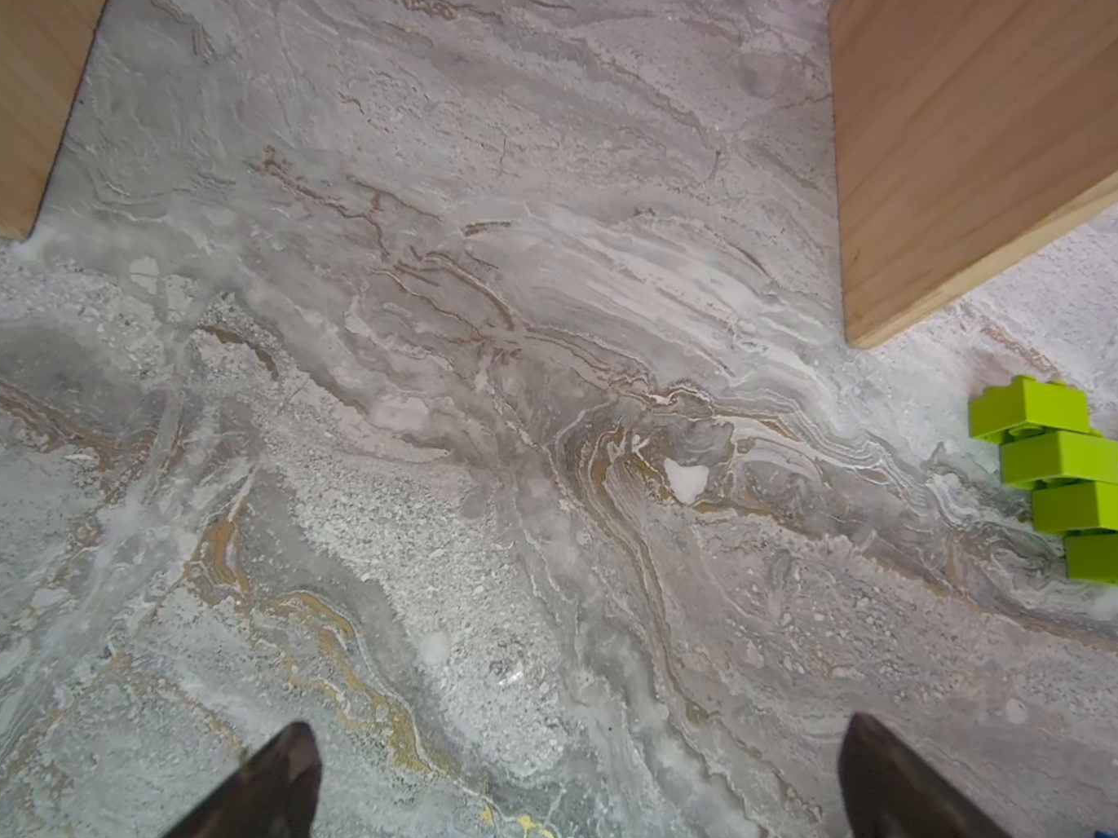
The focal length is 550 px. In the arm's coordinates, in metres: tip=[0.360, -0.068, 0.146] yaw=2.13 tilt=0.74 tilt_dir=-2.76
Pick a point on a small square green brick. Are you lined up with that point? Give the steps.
Small square green brick: at (1031, 406)
Where the gripper would land, going straight down: (530, 653)
Error right in the picture ≈ 0.223 m
Error up in the picture ≈ 0.098 m
Picture right, in the arm's axes = (cos(yaw), sin(yaw)) = (cos(2.13), sin(2.13)) = (-0.531, 0.848)
Picture up, in the arm's axes = (-sin(yaw), cos(yaw)) = (-0.848, -0.531)
Move = error right × picture right + error up × picture up = 0.223 × (-0.531, 0.848) + 0.098 × (-0.848, -0.531) = (-0.202, 0.137) m
Target = tip + move = (0.360, -0.068) + (-0.202, 0.137) = (0.158, 0.069) m
Distance to move = √((-0.202)² + 0.137²) = 0.244 m
Lined up (within 0.02 m)? 0.244 ≥ 0.02, so no
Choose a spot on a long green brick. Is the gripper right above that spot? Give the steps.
Long green brick: at (1074, 508)
Where the gripper would land, going straight down: (530, 653)
Error right in the picture ≈ 0.248 m
Error up in the picture ≈ 0.056 m
Picture right, in the arm's axes = (cos(yaw), sin(yaw)) = (cos(2.13), sin(2.13)) = (-0.531, 0.848)
Picture up, in the arm's axes = (-sin(yaw), cos(yaw)) = (-0.848, -0.531)
Move = error right × picture right + error up × picture up = 0.248 × (-0.531, 0.848) + 0.056 × (-0.848, -0.531) = (-0.179, 0.181) m
Target = tip + move = (0.360, -0.068) + (-0.179, 0.181) = (0.181, 0.113) m
Distance to move = √((-0.179)² + 0.181²) = 0.255 m
Lined up (within 0.02 m)? 0.255 ≥ 0.02, so no
